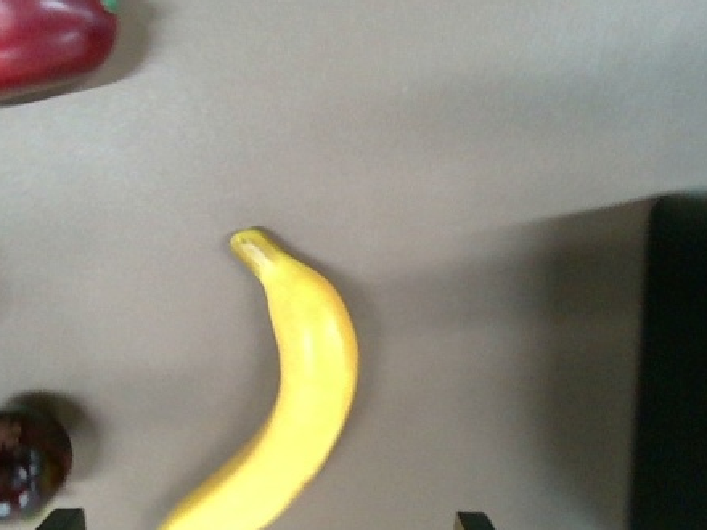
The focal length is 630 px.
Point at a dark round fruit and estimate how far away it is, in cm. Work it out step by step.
Location: (2, 461)
Endpoints: (5, 410), (5, 521)
Span in the image = 521 - 410 = 111 px
Physical span ≈ 5.4 cm
Distance from the camera = focal length * physical span / span in the image = 630 * 5.4 / 111 = 30.6 cm
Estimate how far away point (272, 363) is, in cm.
33.6
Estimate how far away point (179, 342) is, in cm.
33.3
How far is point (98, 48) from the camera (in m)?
0.258
